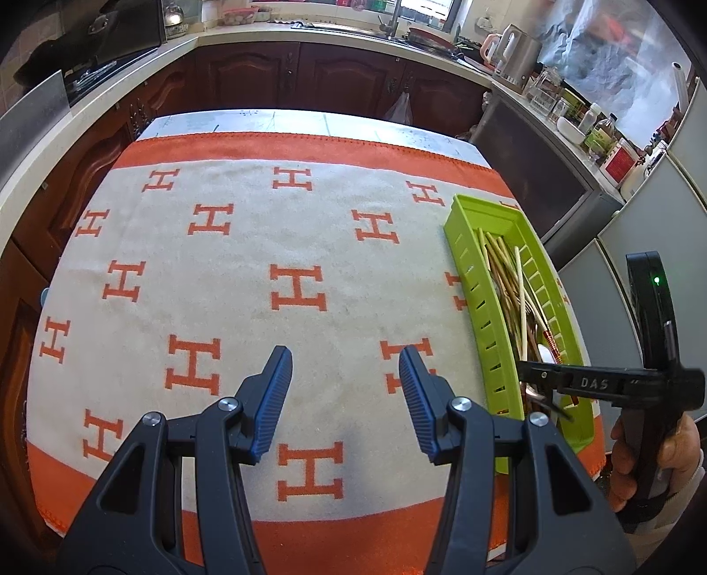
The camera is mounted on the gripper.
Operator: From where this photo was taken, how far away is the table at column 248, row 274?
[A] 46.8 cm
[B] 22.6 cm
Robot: B
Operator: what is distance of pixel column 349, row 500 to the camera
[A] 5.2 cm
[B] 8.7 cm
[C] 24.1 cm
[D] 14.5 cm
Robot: D
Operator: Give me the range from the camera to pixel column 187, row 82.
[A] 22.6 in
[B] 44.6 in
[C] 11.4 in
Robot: A
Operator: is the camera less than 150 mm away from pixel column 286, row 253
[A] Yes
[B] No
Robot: B
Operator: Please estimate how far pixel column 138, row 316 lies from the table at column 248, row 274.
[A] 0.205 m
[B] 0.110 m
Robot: B
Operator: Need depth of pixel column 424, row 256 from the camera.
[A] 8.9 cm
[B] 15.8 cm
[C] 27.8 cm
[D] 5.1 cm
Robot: C
